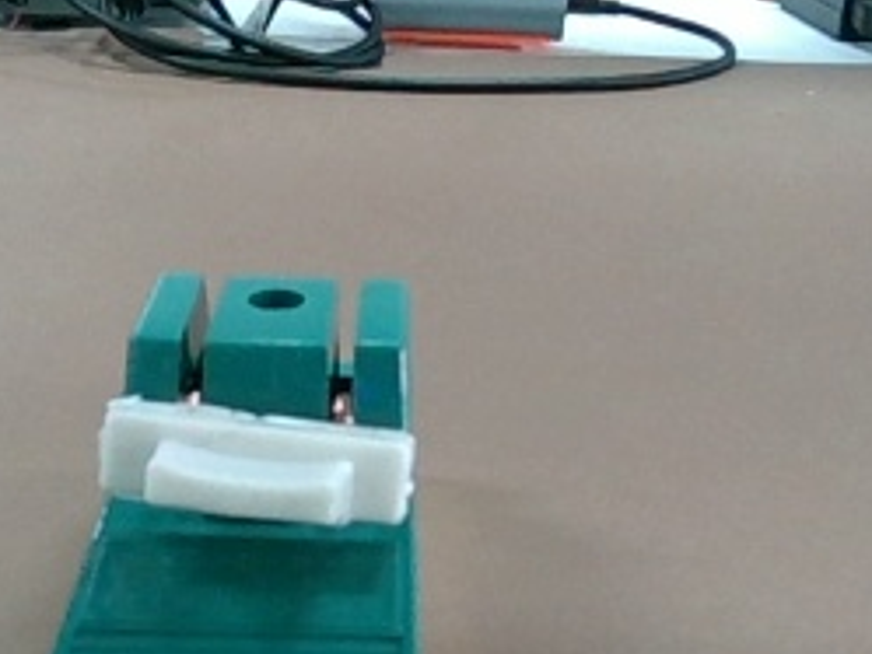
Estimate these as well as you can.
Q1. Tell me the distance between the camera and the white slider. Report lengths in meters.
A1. Approximately 0.165 m.

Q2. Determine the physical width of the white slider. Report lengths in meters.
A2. Approximately 0.012 m.

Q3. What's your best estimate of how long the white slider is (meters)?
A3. Approximately 0.039 m.

